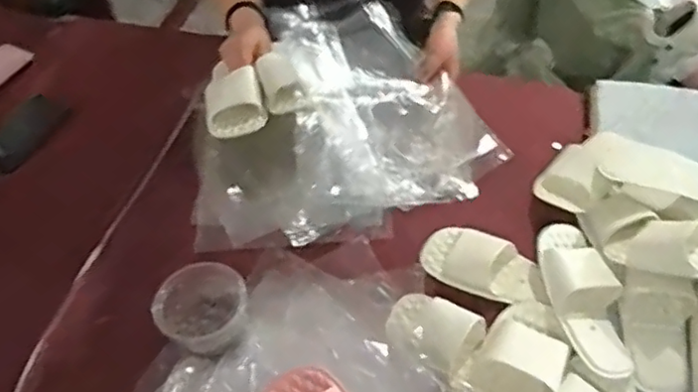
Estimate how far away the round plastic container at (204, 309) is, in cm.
80.3
